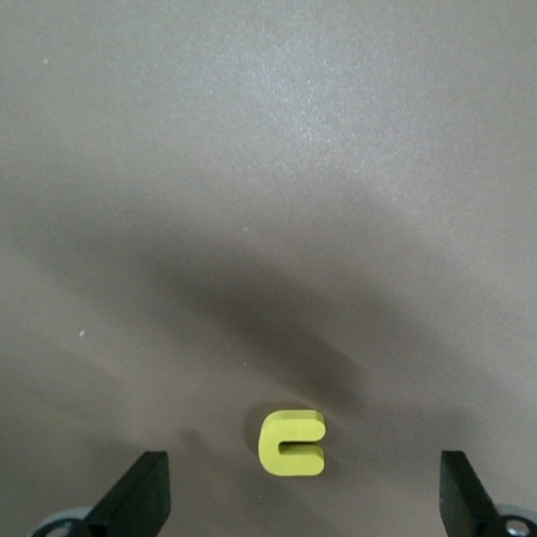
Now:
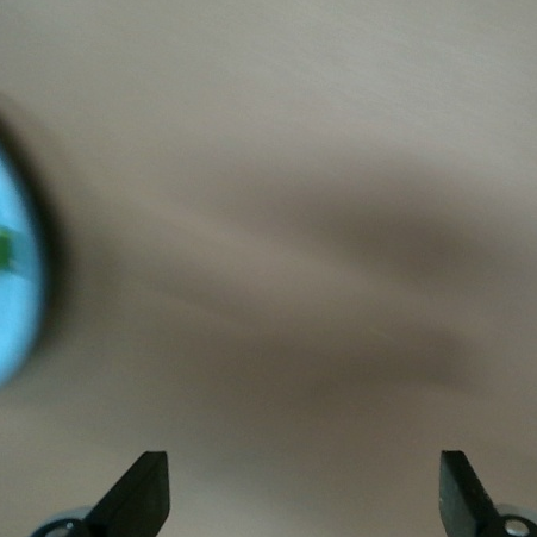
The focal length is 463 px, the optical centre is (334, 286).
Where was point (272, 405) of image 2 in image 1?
out of view
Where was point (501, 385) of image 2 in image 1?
[247, 454]
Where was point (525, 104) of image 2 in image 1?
[353, 79]
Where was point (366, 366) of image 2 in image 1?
[57, 387]
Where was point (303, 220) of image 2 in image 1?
[3, 140]
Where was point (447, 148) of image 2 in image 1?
[239, 103]
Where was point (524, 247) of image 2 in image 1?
[313, 270]
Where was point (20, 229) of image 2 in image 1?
out of view
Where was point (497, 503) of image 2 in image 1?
on the gripper
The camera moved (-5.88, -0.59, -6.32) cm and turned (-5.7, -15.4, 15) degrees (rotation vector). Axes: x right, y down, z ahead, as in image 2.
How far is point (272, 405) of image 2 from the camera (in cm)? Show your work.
In image 1: out of view, so can't triangulate
Depth by eye ≈ 26.5 cm
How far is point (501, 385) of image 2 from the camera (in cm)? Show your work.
In image 1: (247, 454)
Lens distortion: small
Without the rotation = (247, 454) rotated by (5.7, 15.4, -15) degrees = (411, 404)
Parallax in x = 411 - 501 = -90 px
Pixels from centre = 411 - 334 = 77 px
Depth = (focal length × move right - pixels from centre × move ahead) / parallax = (463 × (-5.88) - 77 × (-6.32)) / (-90) = (-2722.44 - (-486.64)) / (-90) = -2235.8 / (-90) = 24.8 cm
